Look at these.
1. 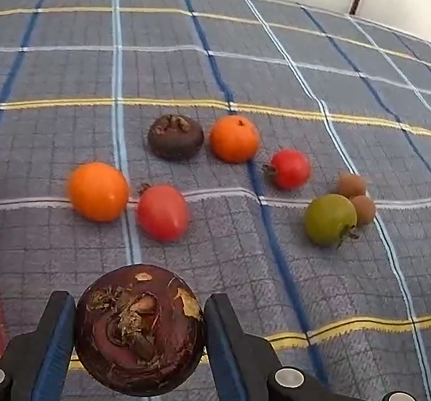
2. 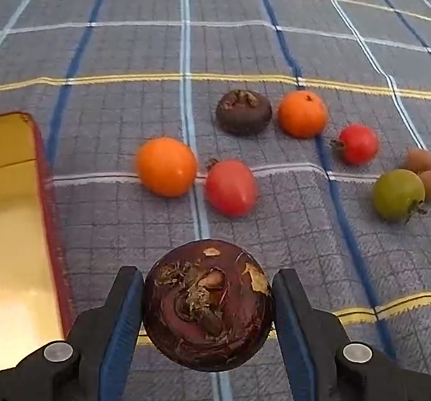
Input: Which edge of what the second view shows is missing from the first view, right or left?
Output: left
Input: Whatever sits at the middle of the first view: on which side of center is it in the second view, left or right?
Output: right
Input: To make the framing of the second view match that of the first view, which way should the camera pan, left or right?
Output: right
